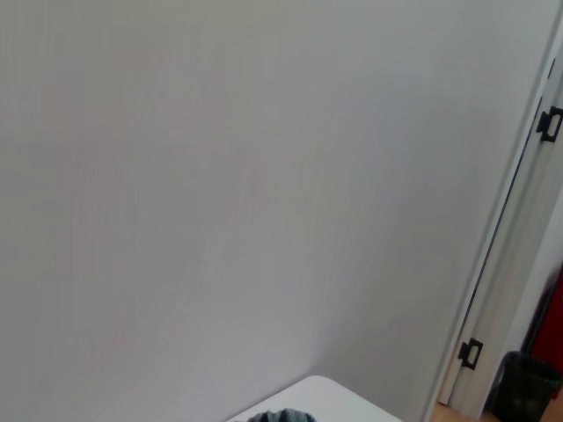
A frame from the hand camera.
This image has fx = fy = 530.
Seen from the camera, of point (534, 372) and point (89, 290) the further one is point (534, 372).
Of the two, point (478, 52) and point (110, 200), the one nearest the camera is point (110, 200).
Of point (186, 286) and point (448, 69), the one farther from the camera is point (448, 69).
